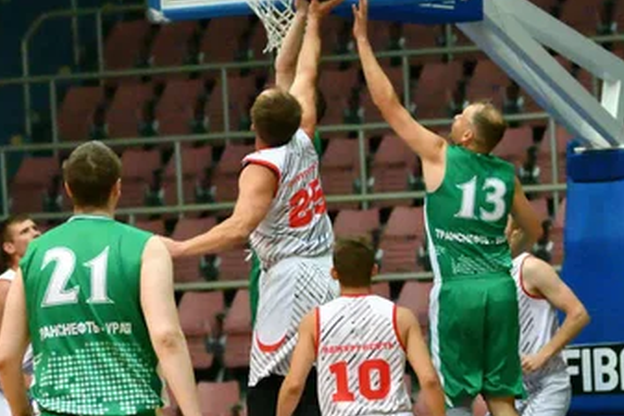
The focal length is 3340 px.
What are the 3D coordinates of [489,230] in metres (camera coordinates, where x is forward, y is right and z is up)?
(15.54, 0.83, -0.10)

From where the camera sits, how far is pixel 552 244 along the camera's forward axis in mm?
24491

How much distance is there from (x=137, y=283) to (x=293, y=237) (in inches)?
148

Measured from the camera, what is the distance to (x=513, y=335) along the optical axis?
51.2ft

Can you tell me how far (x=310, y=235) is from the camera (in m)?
14.4

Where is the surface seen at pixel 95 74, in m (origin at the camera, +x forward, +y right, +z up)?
(29.16, -1.89, 1.16)

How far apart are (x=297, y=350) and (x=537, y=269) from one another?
160 inches

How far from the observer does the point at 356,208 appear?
26971 mm

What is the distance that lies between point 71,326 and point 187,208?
15305 millimetres

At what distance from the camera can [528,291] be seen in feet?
56.3

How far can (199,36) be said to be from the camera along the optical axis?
3036cm

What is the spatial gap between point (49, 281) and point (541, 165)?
15.4 m

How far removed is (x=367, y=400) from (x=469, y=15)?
3209 millimetres

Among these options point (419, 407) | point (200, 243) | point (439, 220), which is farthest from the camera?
point (419, 407)

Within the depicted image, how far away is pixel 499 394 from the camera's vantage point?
15.5 metres

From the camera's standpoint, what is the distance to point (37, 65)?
3162 cm

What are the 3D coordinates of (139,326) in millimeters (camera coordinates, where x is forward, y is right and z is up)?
(10635, -548, -377)

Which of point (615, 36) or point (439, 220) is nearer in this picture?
point (439, 220)

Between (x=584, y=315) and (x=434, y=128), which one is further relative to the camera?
(x=434, y=128)

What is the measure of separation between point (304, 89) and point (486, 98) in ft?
41.8

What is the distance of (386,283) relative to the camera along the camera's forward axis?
81.6 ft

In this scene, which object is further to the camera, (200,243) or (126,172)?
(126,172)

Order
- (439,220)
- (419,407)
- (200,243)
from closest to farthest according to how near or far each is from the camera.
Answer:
(200,243)
(439,220)
(419,407)
